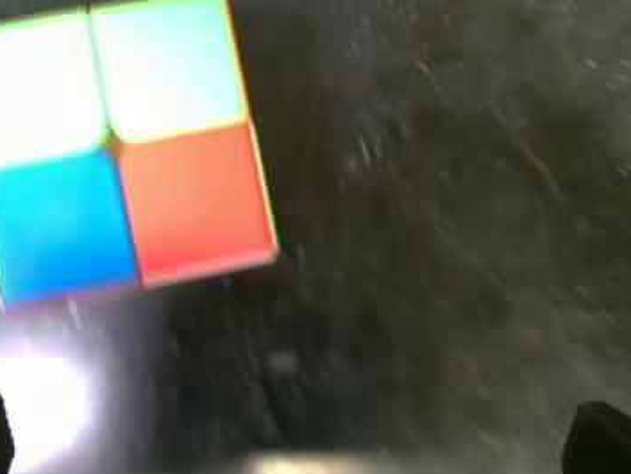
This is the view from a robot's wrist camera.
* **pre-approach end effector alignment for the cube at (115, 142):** 3.1cm left; 3.9cm up
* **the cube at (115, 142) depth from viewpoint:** 10.2cm
